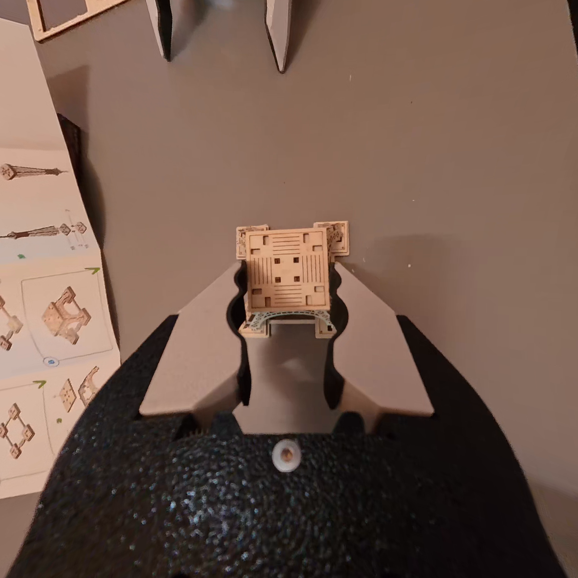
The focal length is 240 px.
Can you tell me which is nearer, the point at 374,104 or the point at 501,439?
the point at 501,439

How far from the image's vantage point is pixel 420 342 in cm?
8.2

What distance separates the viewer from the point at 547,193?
0.535 ft

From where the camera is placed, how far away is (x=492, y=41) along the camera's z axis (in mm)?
175

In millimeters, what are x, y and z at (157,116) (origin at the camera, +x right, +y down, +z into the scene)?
(-112, -147, 206)

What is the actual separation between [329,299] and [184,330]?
7.9cm

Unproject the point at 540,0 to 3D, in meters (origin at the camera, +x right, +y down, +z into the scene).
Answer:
(0.180, -0.206, 0.173)

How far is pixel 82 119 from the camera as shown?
21.6cm

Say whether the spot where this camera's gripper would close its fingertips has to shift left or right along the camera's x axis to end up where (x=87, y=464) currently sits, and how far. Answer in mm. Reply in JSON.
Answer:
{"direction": "left", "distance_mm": 43}

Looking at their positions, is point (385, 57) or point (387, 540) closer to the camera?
point (387, 540)

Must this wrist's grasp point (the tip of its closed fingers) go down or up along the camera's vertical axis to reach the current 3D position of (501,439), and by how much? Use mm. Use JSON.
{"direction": "down", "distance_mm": 49}

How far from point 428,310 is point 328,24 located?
0.772 feet

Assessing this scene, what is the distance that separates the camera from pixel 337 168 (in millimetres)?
184

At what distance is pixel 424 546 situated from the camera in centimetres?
3.9

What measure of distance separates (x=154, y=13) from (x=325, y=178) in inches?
7.03

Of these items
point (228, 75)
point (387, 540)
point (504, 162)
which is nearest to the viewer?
point (387, 540)

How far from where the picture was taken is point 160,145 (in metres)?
0.204

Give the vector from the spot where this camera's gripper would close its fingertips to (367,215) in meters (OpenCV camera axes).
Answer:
(0.058, -0.040, 0.026)

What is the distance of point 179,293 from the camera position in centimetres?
19.2

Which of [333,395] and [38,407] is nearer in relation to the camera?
[333,395]

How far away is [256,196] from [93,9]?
23.8 centimetres

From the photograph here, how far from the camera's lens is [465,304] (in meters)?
0.165

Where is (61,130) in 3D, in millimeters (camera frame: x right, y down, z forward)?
(-183, -127, 195)

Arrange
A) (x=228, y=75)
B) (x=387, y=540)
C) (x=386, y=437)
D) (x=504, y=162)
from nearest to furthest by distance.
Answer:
(x=387, y=540)
(x=386, y=437)
(x=504, y=162)
(x=228, y=75)

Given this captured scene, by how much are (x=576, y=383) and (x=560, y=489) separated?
0.214 ft

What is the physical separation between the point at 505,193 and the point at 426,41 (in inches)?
5.09

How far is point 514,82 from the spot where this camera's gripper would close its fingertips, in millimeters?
207
